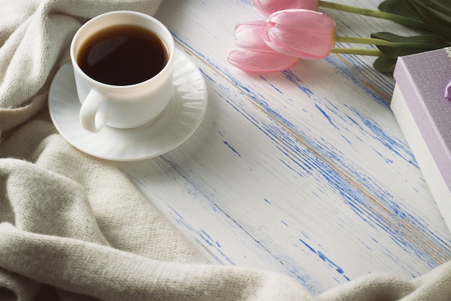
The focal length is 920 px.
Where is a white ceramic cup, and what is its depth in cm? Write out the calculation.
Pixel: (122, 96)
Edges: (117, 126), (130, 11)
Apparent size = √((130 - 117)² + (126 - 11)²) = 116 px
Physical size ≈ 9.6 cm
Depth = focal length × physical size / apparent size = 920 × 9.6 / 116 = 76.1 cm
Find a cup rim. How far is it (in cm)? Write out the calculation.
Pixel: (127, 86)
Edges: (70, 55), (174, 45)
Apparent size = √((174 - 70)² + (55 - 45)²) = 104 px
Physical size ≈ 8.8 cm
Depth = focal length × physical size / apparent size = 920 × 8.8 / 104 = 77.8 cm
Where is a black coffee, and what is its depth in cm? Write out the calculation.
Pixel: (122, 55)
Edges: (76, 58), (168, 53)
Apparent size = √((168 - 76)² + (58 - 53)²) = 92 px
Physical size ≈ 7.8 cm
Depth = focal length × physical size / apparent size = 920 × 7.8 / 92 = 78.0 cm
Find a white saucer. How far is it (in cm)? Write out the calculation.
Pixel: (139, 136)
Edges: (55, 125), (205, 109)
Apparent size = √((205 - 55)² + (125 - 109)²) = 151 px
Physical size ≈ 13.0 cm
Depth = focal length × physical size / apparent size = 920 × 13.0 / 151 = 79.2 cm
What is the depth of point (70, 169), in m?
0.77
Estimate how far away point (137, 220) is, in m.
0.74
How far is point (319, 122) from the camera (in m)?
0.81
